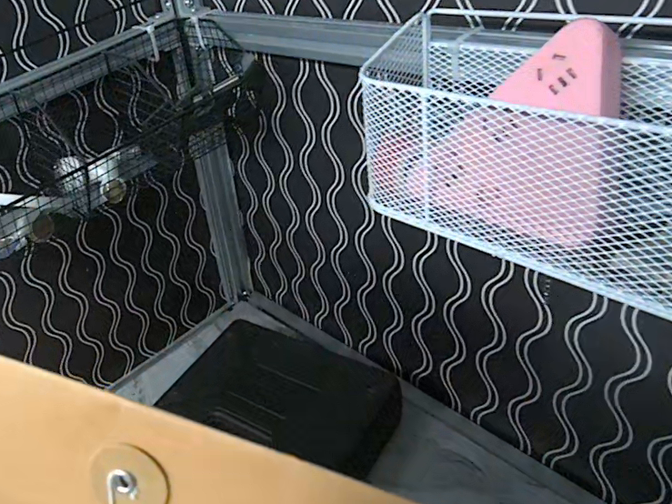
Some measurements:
what is distance of the point at x=649, y=38 to the camera
(A) 26.1 centimetres
(B) 48.6 centimetres
B
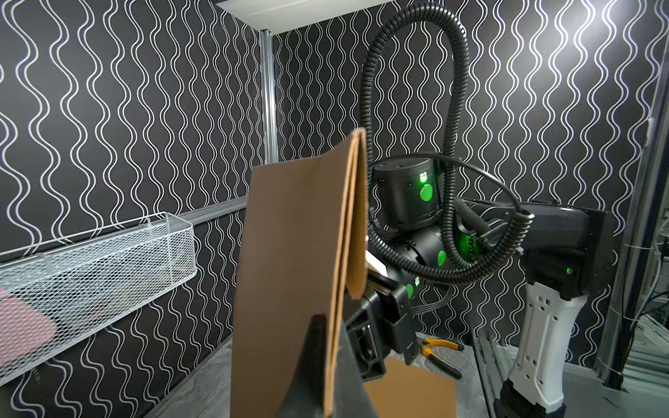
what is distance of the point at x=159, y=241 to the camera
(A) 42.9 centimetres
(B) 83.3 centimetres
(C) 11.4 centimetres
(D) 22.1 centimetres
A
